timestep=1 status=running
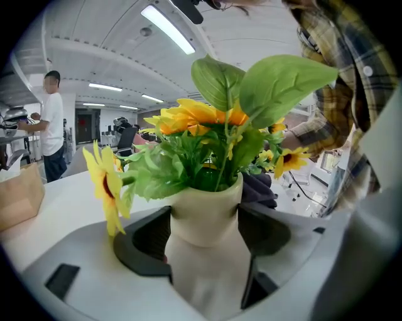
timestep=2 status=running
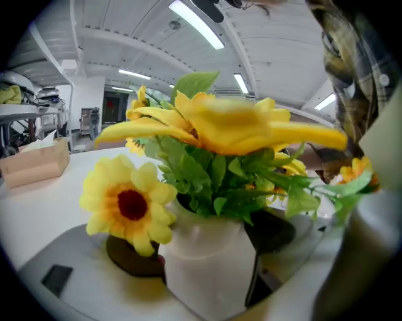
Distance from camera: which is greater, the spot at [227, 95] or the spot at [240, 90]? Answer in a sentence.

That would be the spot at [227, 95].

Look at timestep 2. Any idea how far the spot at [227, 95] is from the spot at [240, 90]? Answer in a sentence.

They're about 0.68 m apart.

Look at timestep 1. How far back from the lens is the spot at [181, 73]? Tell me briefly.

Roughly 2.40 m.

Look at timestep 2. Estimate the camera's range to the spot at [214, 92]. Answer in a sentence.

It's roughly 4.00 m from the lens.

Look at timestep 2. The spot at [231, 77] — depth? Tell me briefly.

2.71 m, roughly.

